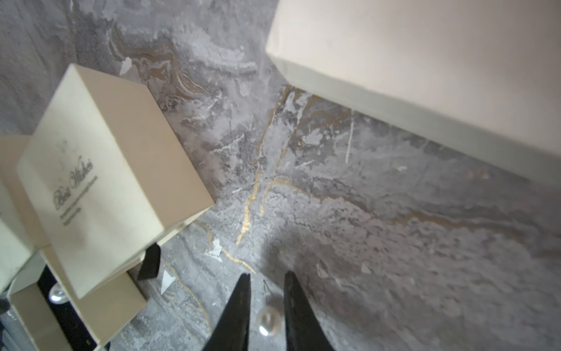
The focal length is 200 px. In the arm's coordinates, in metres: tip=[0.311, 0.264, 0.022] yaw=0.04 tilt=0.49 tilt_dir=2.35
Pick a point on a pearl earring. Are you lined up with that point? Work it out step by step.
Pearl earring: at (57, 295)
Going straight down, the gripper lands at: (276, 273)
Error right in the image ~ -0.140 m
Error up in the image ~ -0.028 m
Image right, in the arm's axes = (cos(yaw), sin(yaw)) = (cos(0.04), sin(0.04)) = (0.999, 0.040)
Image up, in the arm's axes = (-sin(yaw), cos(yaw)) = (-0.040, 0.999)
Move = error right * image right + error up * image up = -0.140 * (0.999, 0.040) + (-0.028) * (-0.040, 0.999) = (-0.139, -0.034) m
Goal = tip + move = (0.311, 0.264) + (-0.139, -0.034) = (0.172, 0.230) m
Length of the move = sqrt((-0.139)**2 + (-0.034)**2) = 0.143 m
Lined up (within 0.02 m)? 0.143 >= 0.02, so no
